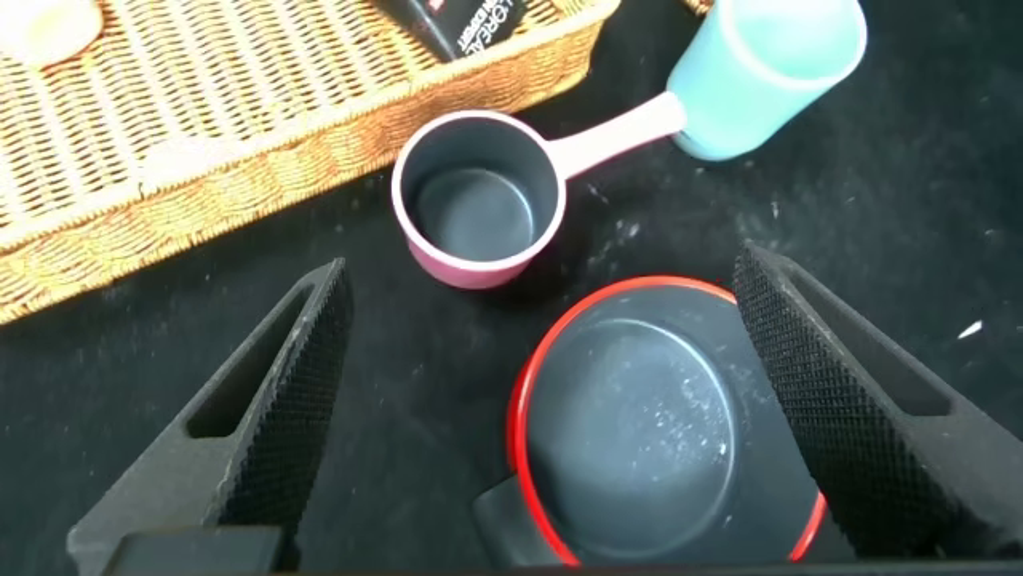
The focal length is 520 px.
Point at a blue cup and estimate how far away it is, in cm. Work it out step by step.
Position in the image: (776, 48)
Edge pixels: (668, 80), (839, 80)
Apparent size = 839 - 668 = 171 px
True size ≈ 9.0 cm
Distance = focal length × true size / apparent size = 520 × 9.0 / 171 = 27.4 cm
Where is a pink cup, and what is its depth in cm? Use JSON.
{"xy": [481, 173], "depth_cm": 31.9}
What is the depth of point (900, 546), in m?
0.07
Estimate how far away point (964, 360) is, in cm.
32.7
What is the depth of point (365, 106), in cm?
25.0
